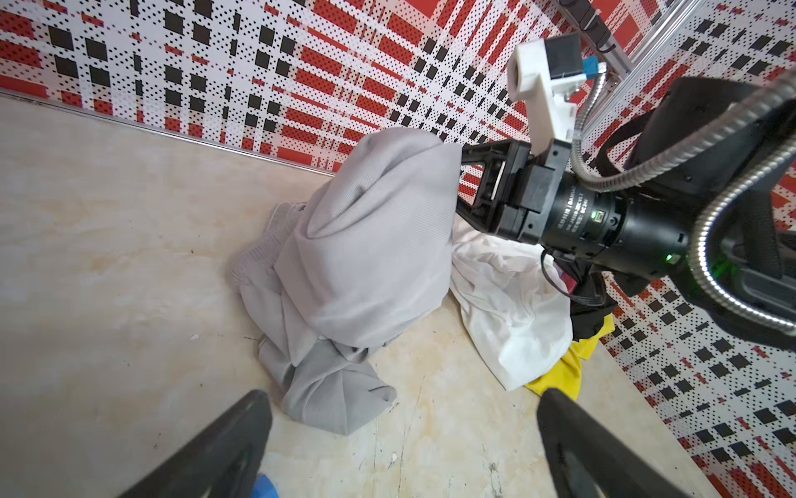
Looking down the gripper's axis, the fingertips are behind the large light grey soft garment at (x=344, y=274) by 0.107 meters.
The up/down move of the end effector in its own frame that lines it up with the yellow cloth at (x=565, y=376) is 0.272 meters down.
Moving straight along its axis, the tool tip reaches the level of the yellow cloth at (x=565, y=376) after 0.236 meters.
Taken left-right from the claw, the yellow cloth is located 0.254 meters to the right.
